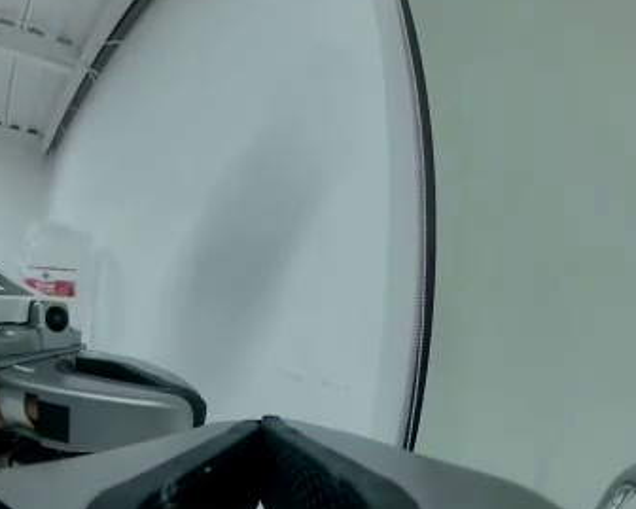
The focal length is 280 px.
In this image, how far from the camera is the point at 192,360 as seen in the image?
522mm

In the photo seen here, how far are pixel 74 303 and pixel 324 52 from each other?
40.78 inches

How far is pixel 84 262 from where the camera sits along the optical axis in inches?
31.92

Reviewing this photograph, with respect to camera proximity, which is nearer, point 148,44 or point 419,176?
point 419,176

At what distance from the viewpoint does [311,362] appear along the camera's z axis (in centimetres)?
38.3

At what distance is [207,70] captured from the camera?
65.7 centimetres

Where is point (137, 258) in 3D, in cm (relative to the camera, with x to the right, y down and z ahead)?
(-51.6, 0.6, 71.9)

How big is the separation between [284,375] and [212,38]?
2.882 feet

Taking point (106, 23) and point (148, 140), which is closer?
point (148, 140)

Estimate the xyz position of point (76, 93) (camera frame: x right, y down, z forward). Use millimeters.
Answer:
(-2000, -1460, 1761)

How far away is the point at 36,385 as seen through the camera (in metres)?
0.08

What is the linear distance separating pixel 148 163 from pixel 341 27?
2.177 ft

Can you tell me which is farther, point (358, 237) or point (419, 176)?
point (419, 176)

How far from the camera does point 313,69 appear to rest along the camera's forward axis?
45.8cm

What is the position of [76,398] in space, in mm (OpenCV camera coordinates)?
(-96, 59, 82)

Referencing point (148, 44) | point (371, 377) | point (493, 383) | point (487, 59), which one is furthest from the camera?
point (148, 44)

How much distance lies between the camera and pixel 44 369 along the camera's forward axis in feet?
0.31

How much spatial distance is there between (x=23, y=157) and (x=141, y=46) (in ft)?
9.26

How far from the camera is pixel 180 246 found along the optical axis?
23.53 inches

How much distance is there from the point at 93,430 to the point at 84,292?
1.02 meters

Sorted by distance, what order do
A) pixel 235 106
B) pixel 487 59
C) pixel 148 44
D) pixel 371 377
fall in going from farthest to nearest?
pixel 148 44
pixel 235 106
pixel 487 59
pixel 371 377

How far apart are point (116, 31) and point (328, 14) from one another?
1888mm

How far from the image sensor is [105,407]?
0.277 feet
